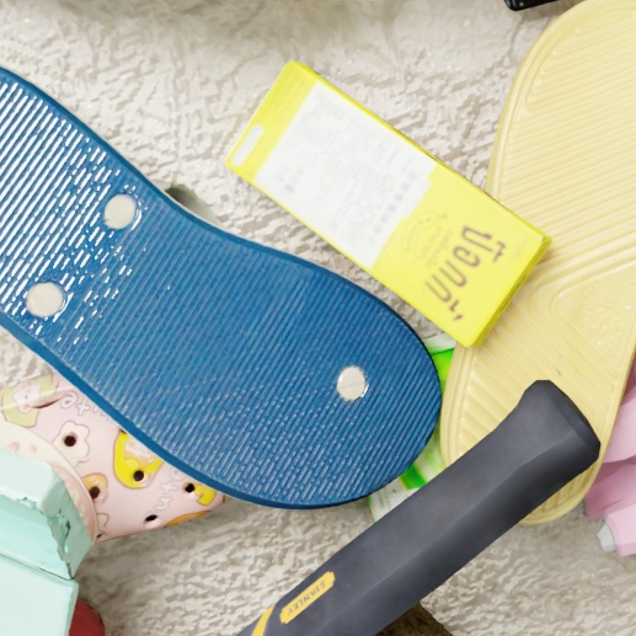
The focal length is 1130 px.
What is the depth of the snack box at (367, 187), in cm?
52.3
